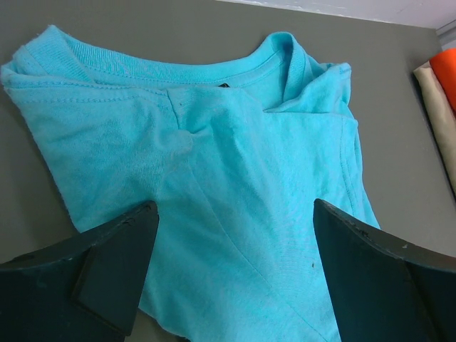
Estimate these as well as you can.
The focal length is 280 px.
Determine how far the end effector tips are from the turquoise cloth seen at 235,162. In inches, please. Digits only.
1.3
